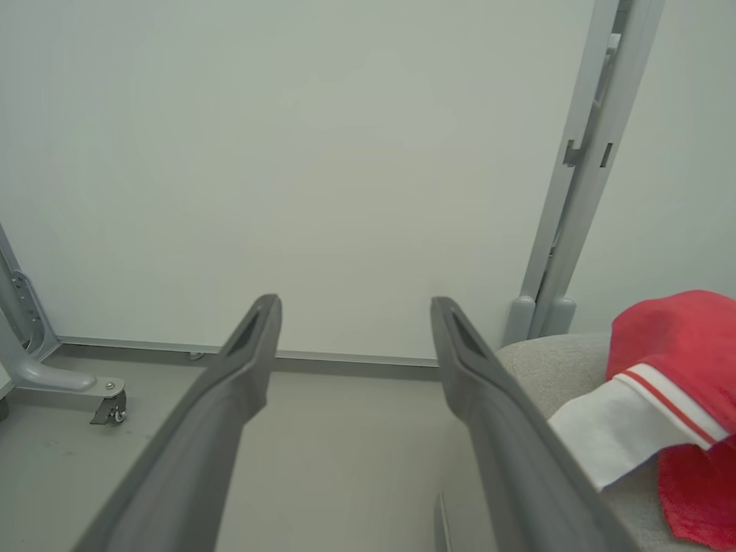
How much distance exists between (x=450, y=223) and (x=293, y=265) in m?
0.284

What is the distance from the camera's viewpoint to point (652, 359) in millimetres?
230

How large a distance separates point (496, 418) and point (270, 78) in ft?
1.892

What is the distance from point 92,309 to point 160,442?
86.1 centimetres

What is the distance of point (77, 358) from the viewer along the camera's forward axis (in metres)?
0.825

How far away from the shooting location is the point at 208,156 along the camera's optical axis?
0.585 m

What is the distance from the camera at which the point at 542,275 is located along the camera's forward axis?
678 millimetres

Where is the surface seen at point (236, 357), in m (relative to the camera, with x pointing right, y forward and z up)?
(-0.031, 0.086, -0.019)

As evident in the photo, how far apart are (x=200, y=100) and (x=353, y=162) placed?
9.75 inches

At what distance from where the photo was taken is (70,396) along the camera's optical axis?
2.403ft

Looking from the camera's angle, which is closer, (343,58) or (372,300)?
(343,58)

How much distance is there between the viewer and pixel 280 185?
1.996 ft

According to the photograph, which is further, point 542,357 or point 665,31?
point 665,31

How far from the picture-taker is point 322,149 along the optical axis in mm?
580

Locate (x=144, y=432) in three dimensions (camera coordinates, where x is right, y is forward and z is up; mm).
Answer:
(-421, 675, -297)

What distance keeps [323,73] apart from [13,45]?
0.467 meters

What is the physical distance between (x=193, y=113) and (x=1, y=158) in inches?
14.58

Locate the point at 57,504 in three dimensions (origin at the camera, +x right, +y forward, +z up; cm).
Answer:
(-49.5, 54.8, -36.7)

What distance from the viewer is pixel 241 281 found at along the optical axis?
69.8cm

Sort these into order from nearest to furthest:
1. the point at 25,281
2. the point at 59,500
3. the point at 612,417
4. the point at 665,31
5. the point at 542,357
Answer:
the point at 612,417 < the point at 542,357 < the point at 665,31 < the point at 59,500 < the point at 25,281

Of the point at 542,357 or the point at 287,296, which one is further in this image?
the point at 287,296

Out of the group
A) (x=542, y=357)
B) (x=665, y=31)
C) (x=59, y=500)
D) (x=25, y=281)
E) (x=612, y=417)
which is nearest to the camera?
(x=612, y=417)

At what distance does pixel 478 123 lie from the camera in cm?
56.1
